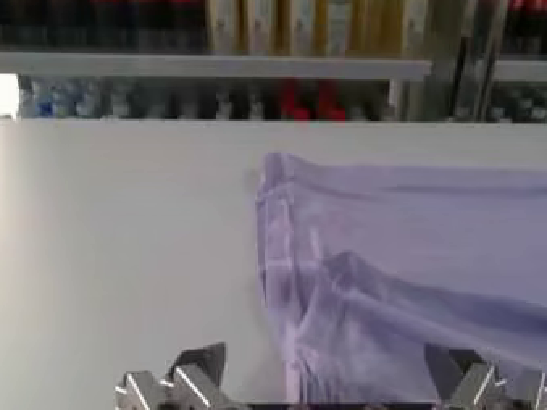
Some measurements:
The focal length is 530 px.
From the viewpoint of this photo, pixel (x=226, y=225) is 37cm away.
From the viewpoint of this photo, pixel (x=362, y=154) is 48cm away.
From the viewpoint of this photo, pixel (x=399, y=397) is 24cm away.
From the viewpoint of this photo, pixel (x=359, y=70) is 103cm away.
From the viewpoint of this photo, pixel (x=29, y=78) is 126cm away.
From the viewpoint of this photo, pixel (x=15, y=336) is 27cm away.
